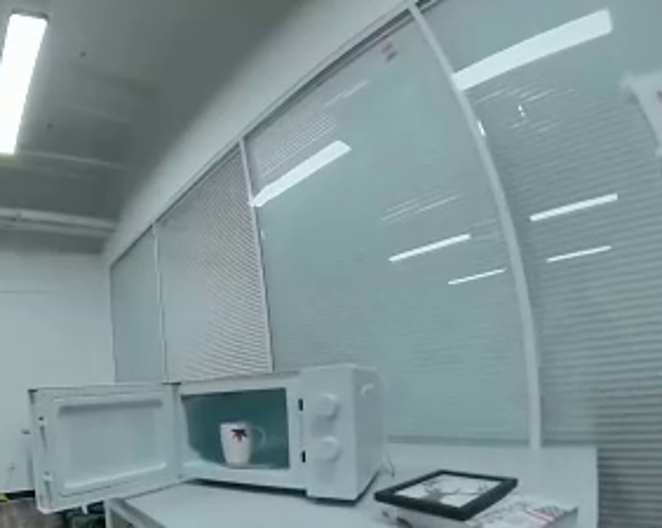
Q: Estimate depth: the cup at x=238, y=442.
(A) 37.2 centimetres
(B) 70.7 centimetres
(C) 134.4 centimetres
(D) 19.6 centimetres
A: B
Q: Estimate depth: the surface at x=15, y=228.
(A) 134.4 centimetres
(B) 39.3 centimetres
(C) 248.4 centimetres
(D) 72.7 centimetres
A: C
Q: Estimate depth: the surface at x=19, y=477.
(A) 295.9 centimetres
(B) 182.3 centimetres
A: B
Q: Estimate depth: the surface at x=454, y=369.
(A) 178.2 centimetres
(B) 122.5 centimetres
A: B
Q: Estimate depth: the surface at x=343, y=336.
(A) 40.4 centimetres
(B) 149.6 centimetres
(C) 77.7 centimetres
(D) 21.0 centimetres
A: B
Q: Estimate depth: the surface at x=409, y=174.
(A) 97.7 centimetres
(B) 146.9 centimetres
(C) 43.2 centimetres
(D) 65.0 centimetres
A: B
